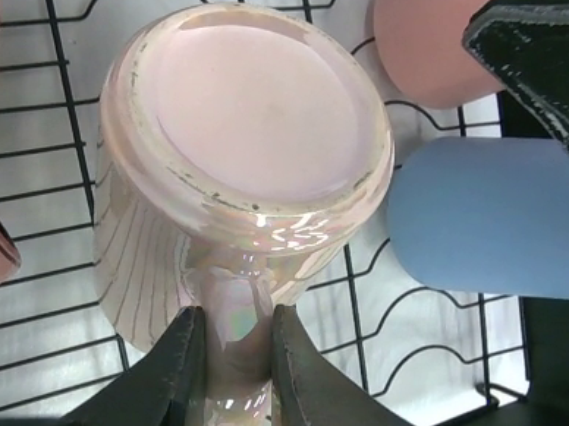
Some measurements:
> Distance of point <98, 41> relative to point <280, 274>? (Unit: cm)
Approximately 15.7 cm
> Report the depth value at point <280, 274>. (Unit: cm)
Approximately 15.5 cm
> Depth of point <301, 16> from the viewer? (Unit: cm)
Approximately 29.9 cm
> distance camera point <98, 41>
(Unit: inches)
Approximately 9.9 in
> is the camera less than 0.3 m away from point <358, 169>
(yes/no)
Yes
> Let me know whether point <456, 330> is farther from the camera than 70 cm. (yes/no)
No
